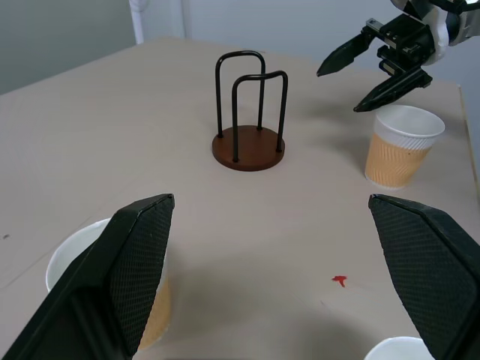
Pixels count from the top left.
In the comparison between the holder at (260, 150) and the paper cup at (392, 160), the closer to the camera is the paper cup.
